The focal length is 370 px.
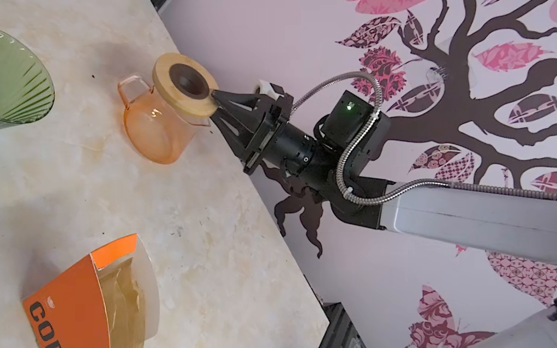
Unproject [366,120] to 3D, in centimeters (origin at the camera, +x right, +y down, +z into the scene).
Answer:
(10.3, -5.9, 49.6)

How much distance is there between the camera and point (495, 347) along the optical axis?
0.392 m

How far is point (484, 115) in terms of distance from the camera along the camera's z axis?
2.149ft

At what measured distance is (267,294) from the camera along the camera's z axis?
0.602 m

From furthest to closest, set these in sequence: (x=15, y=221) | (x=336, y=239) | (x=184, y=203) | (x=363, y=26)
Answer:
(x=336, y=239) > (x=363, y=26) > (x=184, y=203) > (x=15, y=221)

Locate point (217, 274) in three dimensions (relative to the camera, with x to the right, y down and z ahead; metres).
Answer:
(-0.091, 0.140, 0.525)

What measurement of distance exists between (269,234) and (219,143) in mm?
188

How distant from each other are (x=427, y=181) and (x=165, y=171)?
0.343 m

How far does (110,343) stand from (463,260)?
636mm

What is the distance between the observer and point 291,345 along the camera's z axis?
0.595m

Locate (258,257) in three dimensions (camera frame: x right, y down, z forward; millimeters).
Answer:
(-38, 137, 634)

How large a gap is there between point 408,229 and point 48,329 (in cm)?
38.8

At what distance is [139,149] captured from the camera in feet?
1.648

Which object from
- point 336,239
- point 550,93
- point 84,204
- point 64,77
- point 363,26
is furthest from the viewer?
point 336,239

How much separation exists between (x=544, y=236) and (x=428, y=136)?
319mm

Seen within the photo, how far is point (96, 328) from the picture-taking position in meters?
0.247

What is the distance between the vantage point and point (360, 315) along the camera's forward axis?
795 millimetres

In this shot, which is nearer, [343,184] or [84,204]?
[84,204]

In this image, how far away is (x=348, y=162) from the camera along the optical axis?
49.0 centimetres

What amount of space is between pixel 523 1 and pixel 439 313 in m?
0.484

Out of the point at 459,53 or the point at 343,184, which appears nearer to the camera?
the point at 343,184

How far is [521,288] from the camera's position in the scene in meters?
0.684
